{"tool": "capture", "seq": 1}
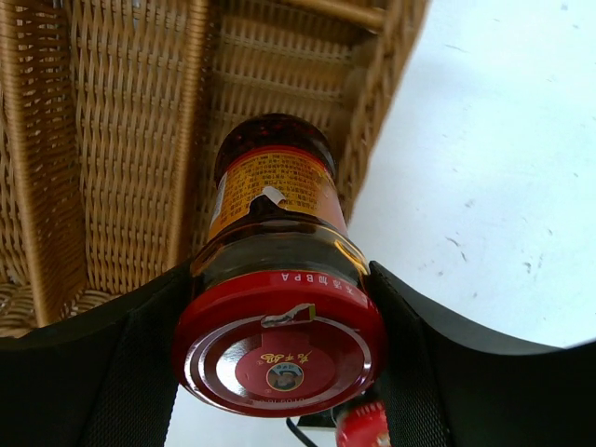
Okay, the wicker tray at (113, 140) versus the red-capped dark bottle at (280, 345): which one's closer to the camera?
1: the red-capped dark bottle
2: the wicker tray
1: the red-capped dark bottle
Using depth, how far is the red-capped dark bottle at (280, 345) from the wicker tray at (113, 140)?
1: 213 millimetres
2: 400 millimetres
1: 213 millimetres
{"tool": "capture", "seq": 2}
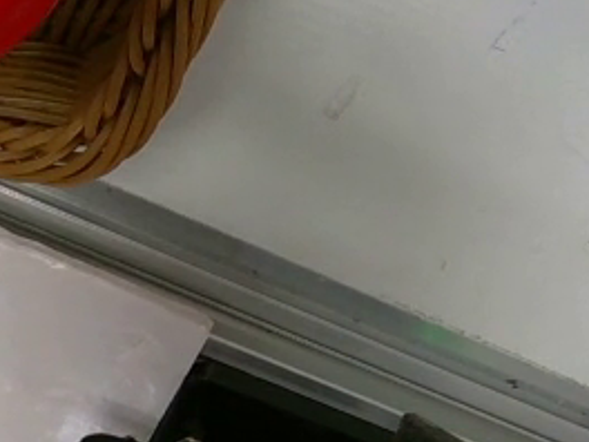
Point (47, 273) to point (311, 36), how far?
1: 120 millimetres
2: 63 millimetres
1: 120 millimetres
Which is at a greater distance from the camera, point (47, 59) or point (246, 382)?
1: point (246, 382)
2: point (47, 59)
1: point (246, 382)
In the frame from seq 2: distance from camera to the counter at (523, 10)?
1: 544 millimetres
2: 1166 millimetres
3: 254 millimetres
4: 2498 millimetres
3: 254 millimetres
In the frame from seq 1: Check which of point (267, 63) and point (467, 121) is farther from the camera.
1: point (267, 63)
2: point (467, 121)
2: point (467, 121)
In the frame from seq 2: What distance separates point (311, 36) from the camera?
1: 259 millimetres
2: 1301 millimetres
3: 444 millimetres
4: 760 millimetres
1: 259 millimetres
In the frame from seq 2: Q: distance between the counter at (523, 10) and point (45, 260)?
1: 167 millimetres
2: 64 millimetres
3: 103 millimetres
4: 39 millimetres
1: 167 millimetres
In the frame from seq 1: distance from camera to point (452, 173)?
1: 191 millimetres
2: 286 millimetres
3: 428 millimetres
2: 286 millimetres
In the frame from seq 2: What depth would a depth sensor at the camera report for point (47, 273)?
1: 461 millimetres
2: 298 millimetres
2: 298 millimetres
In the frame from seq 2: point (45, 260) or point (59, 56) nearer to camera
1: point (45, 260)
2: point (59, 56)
2: point (59, 56)
